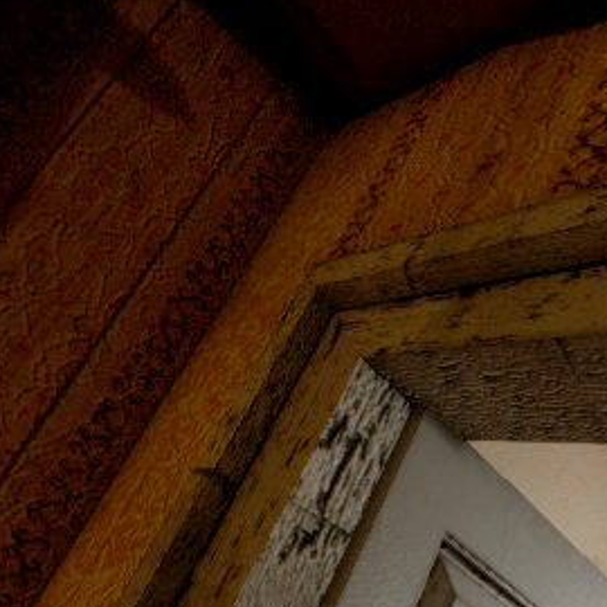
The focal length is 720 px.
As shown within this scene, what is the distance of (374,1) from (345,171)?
340 mm

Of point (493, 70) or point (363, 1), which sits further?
point (363, 1)

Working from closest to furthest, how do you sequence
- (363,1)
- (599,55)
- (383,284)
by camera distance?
(383,284)
(599,55)
(363,1)

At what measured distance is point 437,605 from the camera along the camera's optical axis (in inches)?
41.2

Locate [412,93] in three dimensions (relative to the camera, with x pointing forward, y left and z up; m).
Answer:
(1.65, -0.25, 0.45)

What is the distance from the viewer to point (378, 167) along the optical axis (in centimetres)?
151

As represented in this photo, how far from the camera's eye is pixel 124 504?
1.31 metres

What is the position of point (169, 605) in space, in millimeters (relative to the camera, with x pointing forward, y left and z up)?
(966, 184, -422)

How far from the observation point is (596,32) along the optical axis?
123cm

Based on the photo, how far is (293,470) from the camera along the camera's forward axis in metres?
0.98

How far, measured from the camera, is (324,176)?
170cm

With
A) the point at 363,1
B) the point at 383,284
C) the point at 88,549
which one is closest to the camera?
the point at 383,284

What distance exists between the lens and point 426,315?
1.00m

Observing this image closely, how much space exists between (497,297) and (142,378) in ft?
2.72

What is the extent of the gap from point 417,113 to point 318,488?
0.90 metres

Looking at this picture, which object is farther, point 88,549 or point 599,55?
point 88,549

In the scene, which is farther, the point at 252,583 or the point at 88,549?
the point at 88,549

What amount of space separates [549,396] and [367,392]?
0.89 ft

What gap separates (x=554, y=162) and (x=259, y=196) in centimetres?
81

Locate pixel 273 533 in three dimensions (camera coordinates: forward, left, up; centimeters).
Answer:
(92, 4, -31)

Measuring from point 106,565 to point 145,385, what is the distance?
397 mm

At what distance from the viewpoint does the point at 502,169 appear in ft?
3.76

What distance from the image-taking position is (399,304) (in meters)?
1.07
